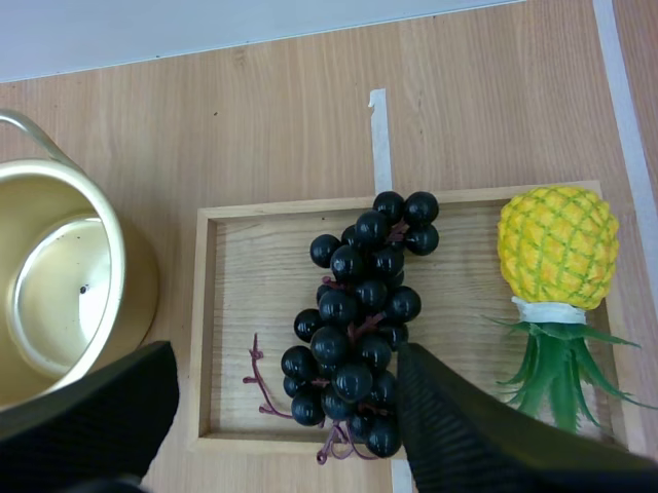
Prompt: Say the depth of the grapes at [360, 317]. Give it in metres.
Response: 0.230 m from the camera.

Prompt: i need the depth for the tray at [248, 299]
Give it in metres.
Response: Maybe 0.279 m.

Prompt: What's the depth to the pot at [52, 289] in metres?
Response: Looks like 0.312 m.

Prompt: How far into the scene is the spot at pixel [102, 176], counting from the camera in metres?
Response: Close to 0.331 m.

Prompt: Looking at this photo, what's the depth of the spot at pixel [119, 192] in metres?
Response: 0.324 m from the camera.

Prompt: closest to cam between the spot at pixel [88, 465] and the spot at pixel [327, 171]?
Response: I'd say the spot at pixel [88, 465].

Prompt: Need depth of the spot at pixel [239, 457] from the camera. Give it in metres.
Response: 0.267 m from the camera.

